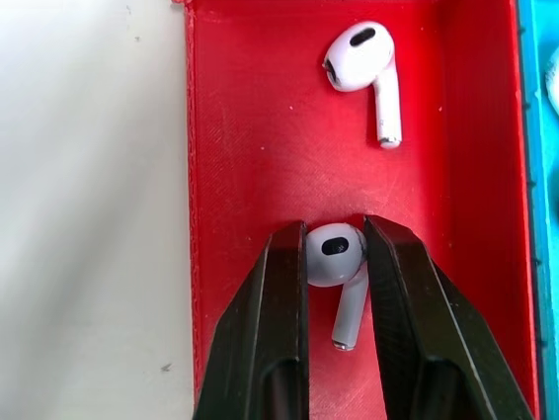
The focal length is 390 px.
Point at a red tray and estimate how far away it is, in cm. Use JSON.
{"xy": [283, 150], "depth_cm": 10.9}
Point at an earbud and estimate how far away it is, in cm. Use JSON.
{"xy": [360, 56], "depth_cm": 9.8}
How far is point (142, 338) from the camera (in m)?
0.106
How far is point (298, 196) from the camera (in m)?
0.108
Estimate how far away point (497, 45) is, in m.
0.091
